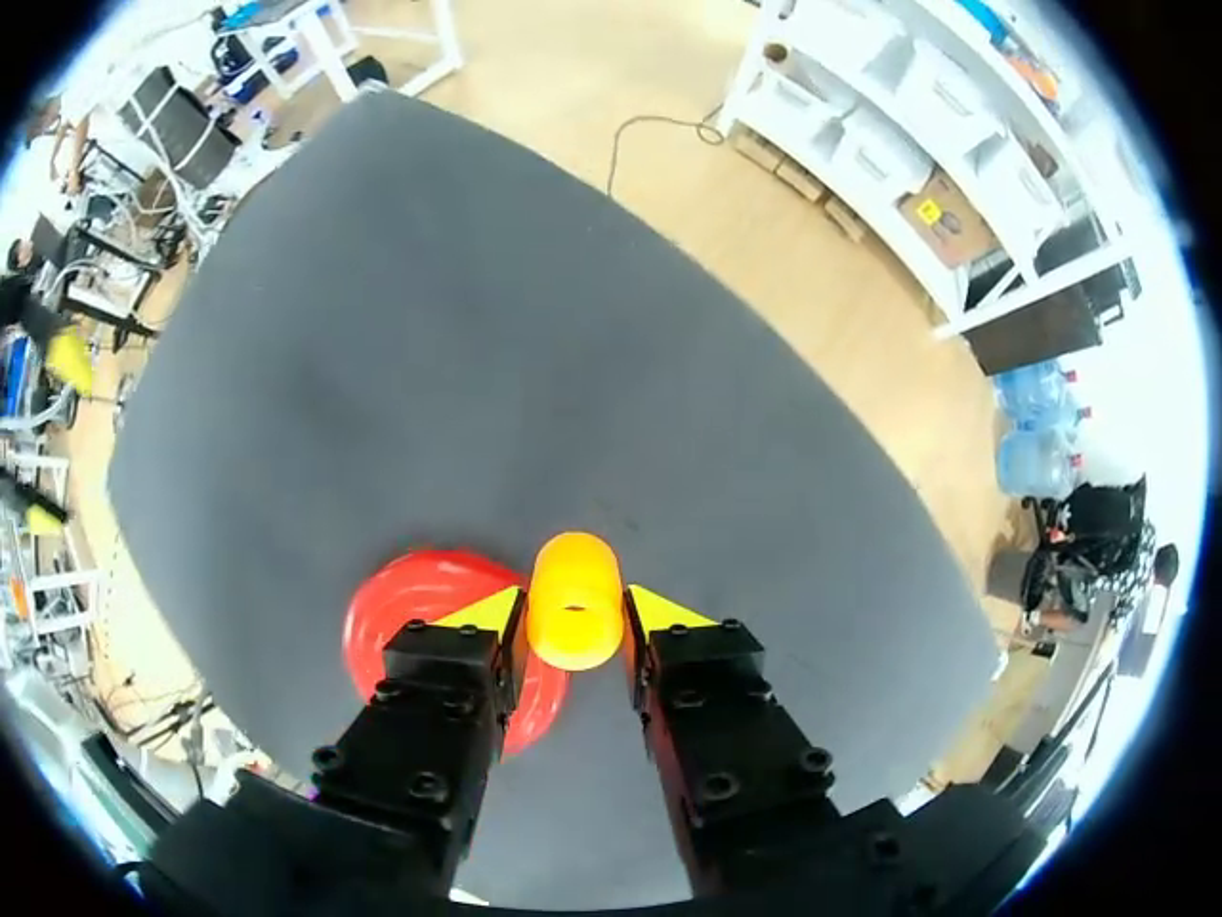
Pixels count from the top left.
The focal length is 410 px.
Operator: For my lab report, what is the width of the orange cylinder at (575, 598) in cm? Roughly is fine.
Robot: Maybe 3 cm.
